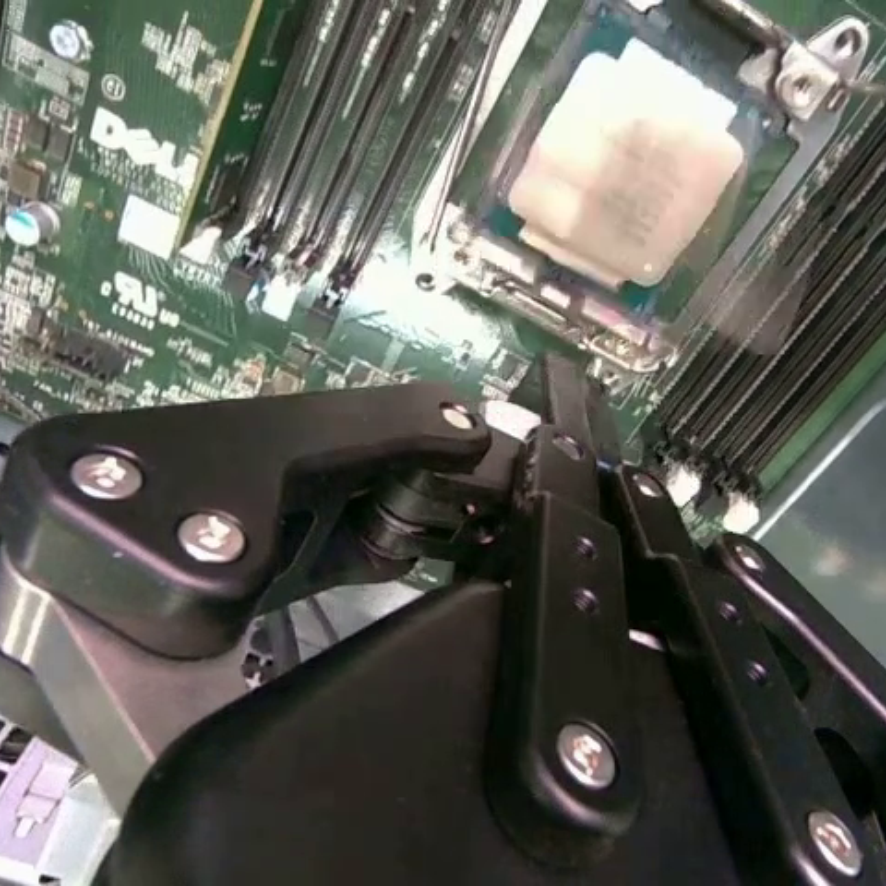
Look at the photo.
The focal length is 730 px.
> If I pad the canvas so the cpu ends up centred, which side needs the extra padding, left or right?
Right
> Which half of the frame is the better place to drop a tool that must not touch the cpu, right or left?
Left
